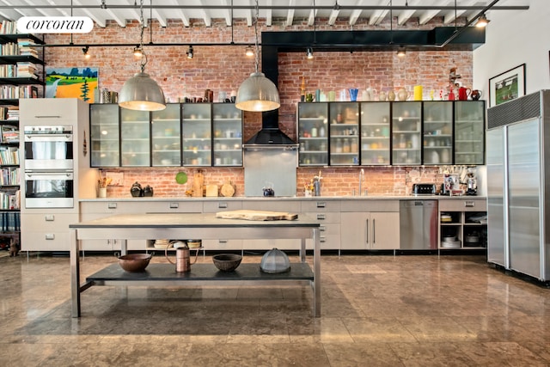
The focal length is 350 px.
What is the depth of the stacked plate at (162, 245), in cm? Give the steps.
Endpoints: (153, 244), (169, 244)
Physical size ≈ 24.5 cm
Size in pixels = 169 - 153 = 16 px
Depth = focal length · physical size / size in pixels = 350 · 24.5 / 16 = 535.9 cm
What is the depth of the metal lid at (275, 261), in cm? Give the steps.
Endpoints: (260, 263), (290, 263)
Physical size ≈ 31.9 cm
Size in pixels = 290 - 260 = 30 px
Depth = focal length · physical size / size in pixels = 350 · 31.9 / 30 = 372.2 cm
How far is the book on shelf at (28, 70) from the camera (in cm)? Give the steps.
Endpoints: (16, 70), (37, 70)
Physical size ≈ 39.2 cm
Size in pixels = 37 - 16 = 21 px
Depth = focal length · physical size / size in pixels = 350 · 39.2 / 21 = 653.3 cm
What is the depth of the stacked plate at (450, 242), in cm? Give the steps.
Endpoints: (441, 242), (460, 242)
Physical size ≈ 33.8 cm
Size in pixels = 460 - 441 = 19 px
Depth = focal length · physical size / size in pixels = 350 · 33.8 / 19 = 622.6 cm
